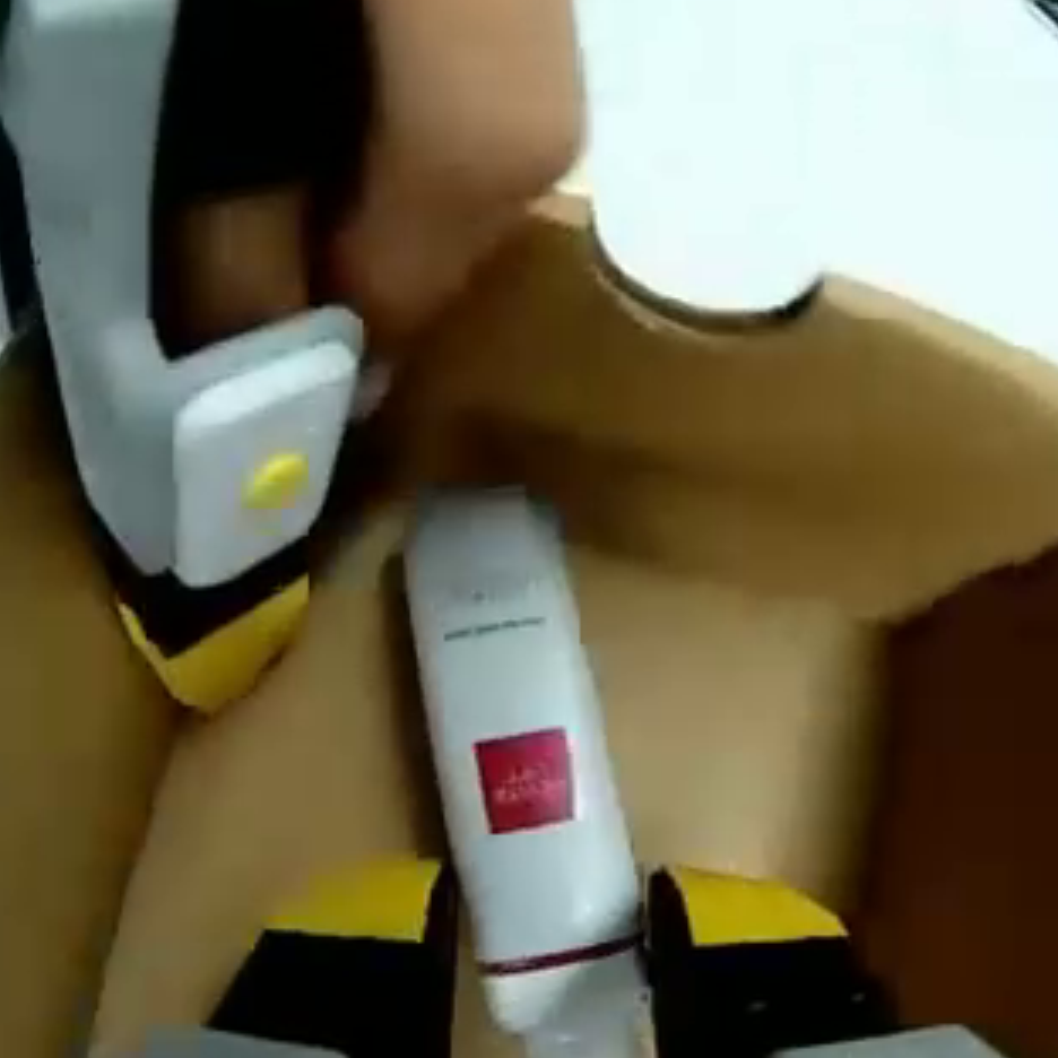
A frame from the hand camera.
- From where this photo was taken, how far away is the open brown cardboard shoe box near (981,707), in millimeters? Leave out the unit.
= 114
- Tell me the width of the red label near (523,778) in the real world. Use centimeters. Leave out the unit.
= 1.4
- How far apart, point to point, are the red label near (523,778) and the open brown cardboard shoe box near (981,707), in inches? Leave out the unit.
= 3.5
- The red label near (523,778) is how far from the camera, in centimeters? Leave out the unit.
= 10.7
